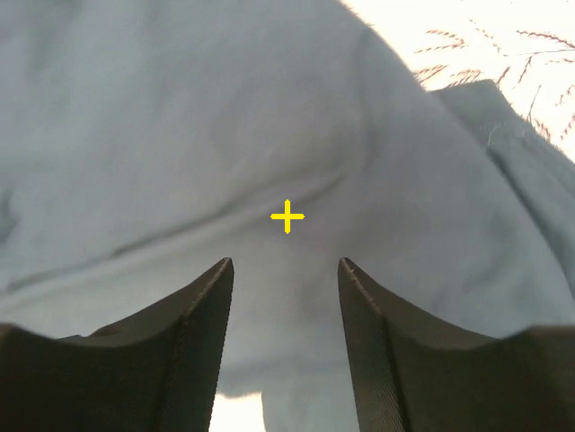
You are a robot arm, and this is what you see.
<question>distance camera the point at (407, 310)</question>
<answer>Around 9.0 cm</answer>
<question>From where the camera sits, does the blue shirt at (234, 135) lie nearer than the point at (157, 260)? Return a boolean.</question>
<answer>True</answer>
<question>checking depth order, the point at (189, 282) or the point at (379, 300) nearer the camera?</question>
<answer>The point at (379, 300)</answer>
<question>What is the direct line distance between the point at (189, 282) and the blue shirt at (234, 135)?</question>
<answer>Around 11.0 cm</answer>
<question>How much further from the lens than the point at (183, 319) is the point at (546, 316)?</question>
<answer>Around 10.5 cm</answer>
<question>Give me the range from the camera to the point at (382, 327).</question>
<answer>Around 8.0 cm</answer>
